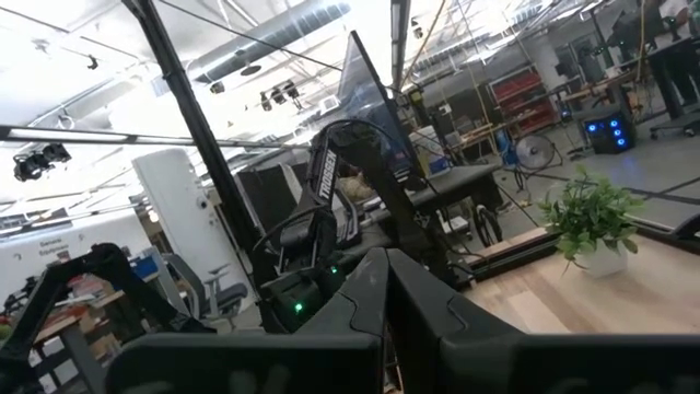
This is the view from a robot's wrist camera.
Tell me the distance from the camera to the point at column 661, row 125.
3.60 m.

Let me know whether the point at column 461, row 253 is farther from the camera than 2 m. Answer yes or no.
No.

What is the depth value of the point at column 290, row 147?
4.63 m.

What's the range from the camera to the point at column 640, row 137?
3.98 m.

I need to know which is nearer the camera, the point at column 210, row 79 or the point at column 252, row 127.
The point at column 210, row 79.

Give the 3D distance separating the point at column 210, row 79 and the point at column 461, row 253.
3.45 m.

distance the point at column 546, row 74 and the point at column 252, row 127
3.58 m.

